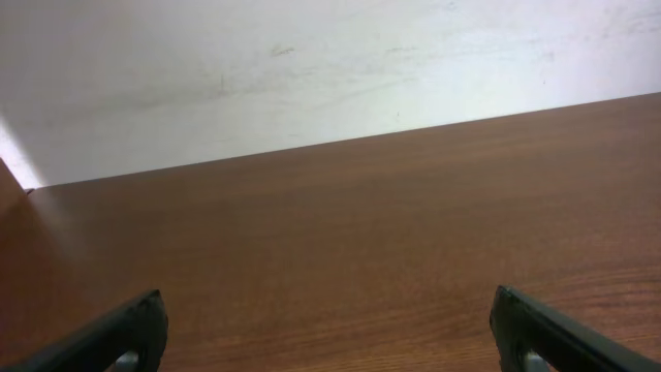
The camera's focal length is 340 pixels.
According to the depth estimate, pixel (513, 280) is 30.0 cm from the camera.
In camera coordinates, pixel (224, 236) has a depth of 42.0 cm.
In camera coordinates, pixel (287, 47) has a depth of 54.4 cm.
